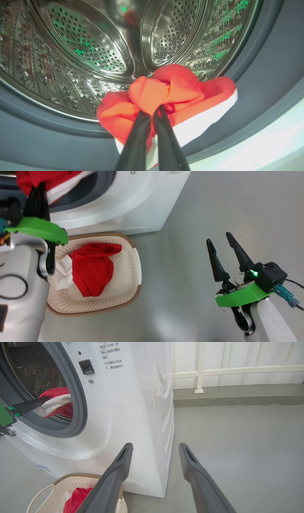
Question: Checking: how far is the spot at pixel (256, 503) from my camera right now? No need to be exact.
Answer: 16 in.

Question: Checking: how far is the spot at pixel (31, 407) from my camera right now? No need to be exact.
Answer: 10 in.

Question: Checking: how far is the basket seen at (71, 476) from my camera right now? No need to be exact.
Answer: 18 in.

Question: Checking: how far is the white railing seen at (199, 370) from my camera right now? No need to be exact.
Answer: 37 in.

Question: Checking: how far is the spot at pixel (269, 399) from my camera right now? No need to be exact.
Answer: 33 in.

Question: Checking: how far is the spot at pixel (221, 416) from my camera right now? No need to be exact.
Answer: 33 in.

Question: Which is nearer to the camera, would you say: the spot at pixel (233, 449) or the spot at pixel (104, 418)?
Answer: The spot at pixel (104, 418).

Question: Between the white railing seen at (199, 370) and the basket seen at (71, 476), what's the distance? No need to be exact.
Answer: 43 in.

